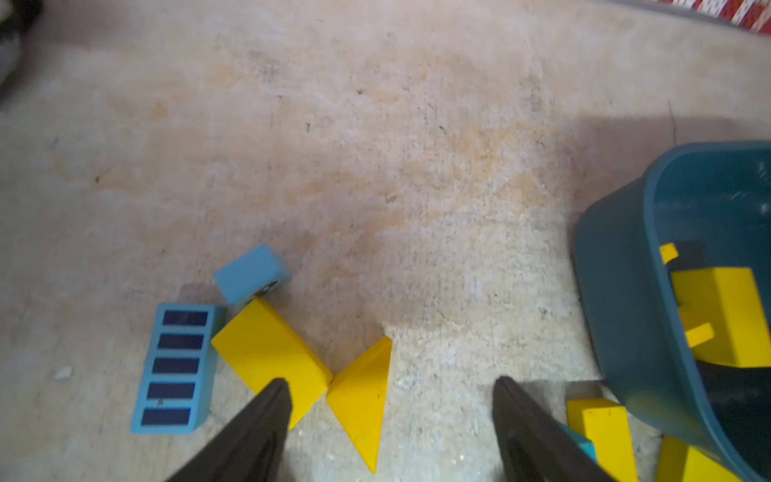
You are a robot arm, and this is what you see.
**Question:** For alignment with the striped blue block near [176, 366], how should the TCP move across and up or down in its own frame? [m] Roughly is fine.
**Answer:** left by 0.11 metres and down by 0.03 metres

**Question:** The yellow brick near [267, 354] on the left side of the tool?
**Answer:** yes

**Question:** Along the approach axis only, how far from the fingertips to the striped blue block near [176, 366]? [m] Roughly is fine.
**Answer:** 0.03 metres

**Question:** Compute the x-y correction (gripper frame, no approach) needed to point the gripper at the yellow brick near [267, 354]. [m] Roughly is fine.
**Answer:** left by 0.07 metres and down by 0.03 metres

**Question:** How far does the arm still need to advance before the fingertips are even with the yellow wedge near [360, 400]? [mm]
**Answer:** 24 millimetres

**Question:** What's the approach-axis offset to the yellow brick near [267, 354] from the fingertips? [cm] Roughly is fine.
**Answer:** 4 centimetres

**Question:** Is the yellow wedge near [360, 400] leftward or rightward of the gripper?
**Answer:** left

